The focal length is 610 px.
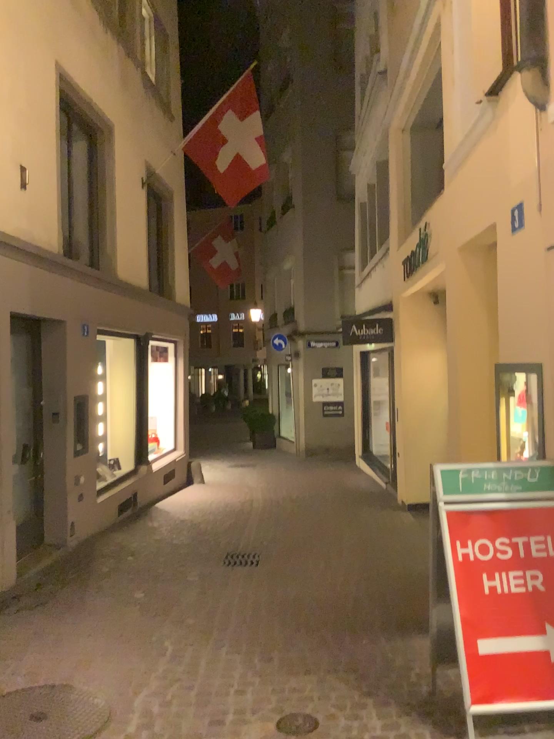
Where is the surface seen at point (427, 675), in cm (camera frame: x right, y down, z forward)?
(79, 164, 321)

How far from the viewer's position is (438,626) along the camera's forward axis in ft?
11.4

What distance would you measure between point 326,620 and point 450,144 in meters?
3.53

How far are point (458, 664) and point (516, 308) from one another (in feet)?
6.74

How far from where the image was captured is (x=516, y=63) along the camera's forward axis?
3.19 meters

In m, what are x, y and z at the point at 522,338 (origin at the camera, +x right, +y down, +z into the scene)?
(1.51, -0.15, 3.77)

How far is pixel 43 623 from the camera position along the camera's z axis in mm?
4188

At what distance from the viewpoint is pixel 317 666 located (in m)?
3.43

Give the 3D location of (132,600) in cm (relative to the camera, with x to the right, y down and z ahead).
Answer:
(-109, 182, 469)

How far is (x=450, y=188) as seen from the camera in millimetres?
4820

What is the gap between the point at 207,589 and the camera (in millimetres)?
4965

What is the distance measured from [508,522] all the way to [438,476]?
381mm

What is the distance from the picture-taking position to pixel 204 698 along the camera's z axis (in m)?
3.06

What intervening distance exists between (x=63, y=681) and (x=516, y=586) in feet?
7.85

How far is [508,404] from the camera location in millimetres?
4008

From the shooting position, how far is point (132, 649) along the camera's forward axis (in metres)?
3.73
